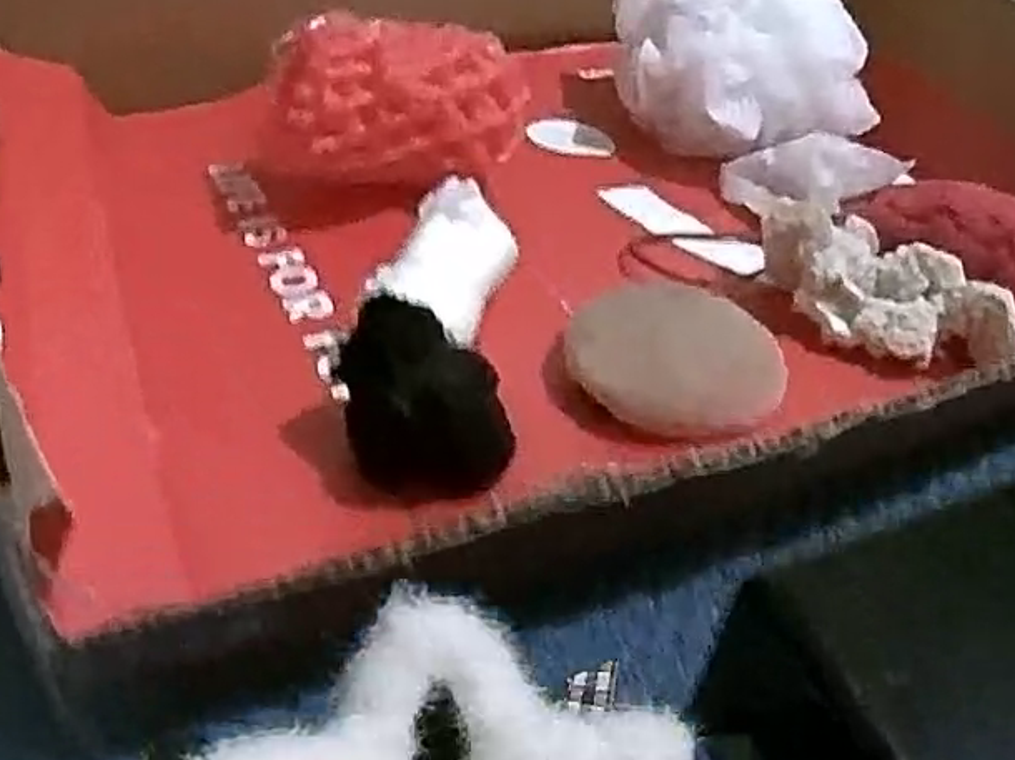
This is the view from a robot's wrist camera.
Which side of the black pompom located at x=425, y=414, right or left in the camera view, faces away from the red yarn ball located at x=1007, y=241?

left

Wedging a spacer between the red yarn ball located at x=1007, y=241 and the black pompom located at x=425, y=414, should it be placed just right or left of the black pompom located at x=425, y=414 in the image?

right

